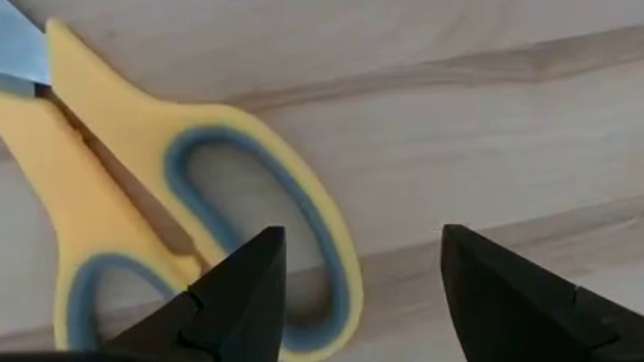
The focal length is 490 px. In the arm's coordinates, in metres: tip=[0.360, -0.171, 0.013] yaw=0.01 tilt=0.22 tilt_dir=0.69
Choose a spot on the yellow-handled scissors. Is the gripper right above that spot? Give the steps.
Yellow-handled scissors: at (96, 200)
Going straight down, the gripper lands at: (344, 219)
Gap right in the picture ≈ -0.058 m
Gap up in the picture ≈ 0.009 m
Picture right, in the arm's axes = (cos(yaw), sin(yaw)) = (cos(0.01), sin(0.01)) = (1.000, 0.010)
Picture up, in the arm's axes = (-sin(yaw), cos(yaw)) = (-0.010, 1.000)
Move = gap right × picture right + gap up × picture up = -0.058 × (1.000, 0.010) + 0.009 × (-0.010, 1.000) = (-0.058, 0.008) m
Target = tip + move = (0.360, -0.171) + (-0.058, 0.008) = (0.302, -0.163) m
Distance to move = √((-0.058)² + 0.008²) = 0.059 m
Lined up (within 0.02 m)? 0.059 ≥ 0.02, so no
